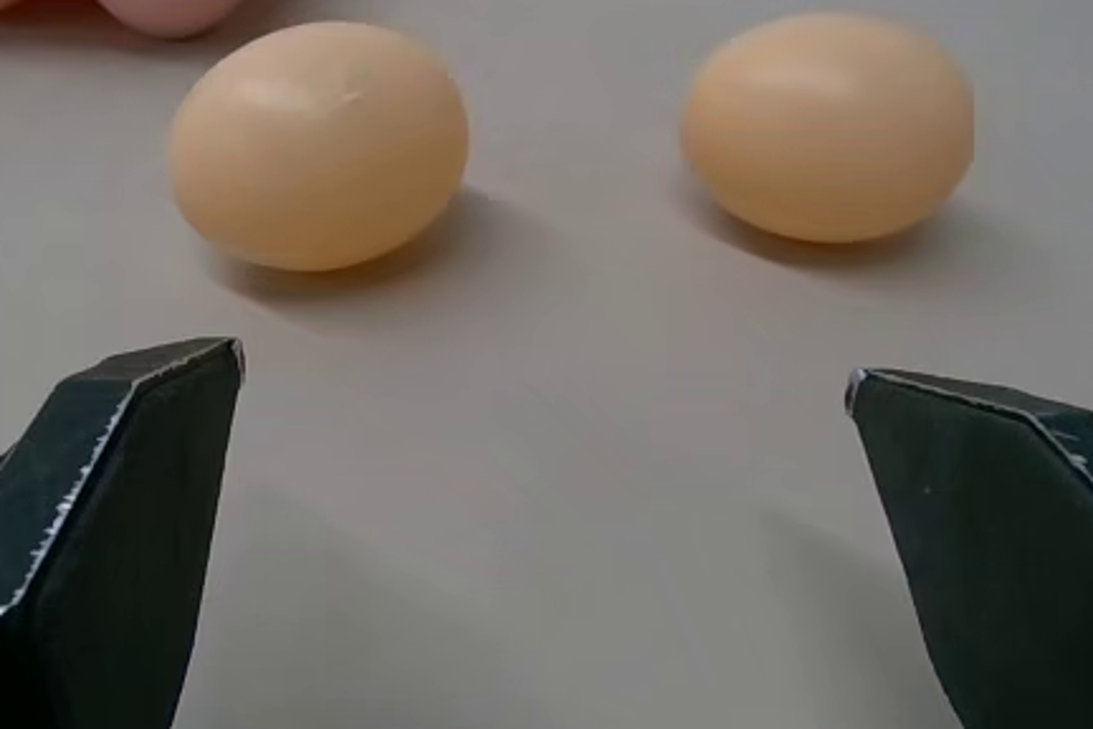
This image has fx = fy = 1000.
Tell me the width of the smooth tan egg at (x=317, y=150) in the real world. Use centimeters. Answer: ~4.7 cm
